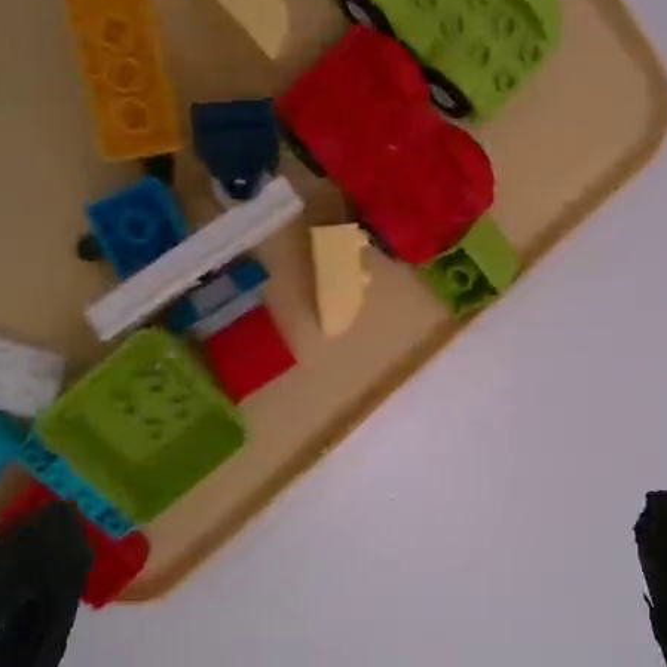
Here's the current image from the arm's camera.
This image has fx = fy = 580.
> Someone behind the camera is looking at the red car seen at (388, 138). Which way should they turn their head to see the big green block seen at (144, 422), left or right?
left
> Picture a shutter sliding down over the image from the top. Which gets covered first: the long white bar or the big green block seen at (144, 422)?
the long white bar
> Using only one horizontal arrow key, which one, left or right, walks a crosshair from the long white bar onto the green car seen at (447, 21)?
right
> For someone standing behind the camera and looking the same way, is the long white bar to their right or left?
left
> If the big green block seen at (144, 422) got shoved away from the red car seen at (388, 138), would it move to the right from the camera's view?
no
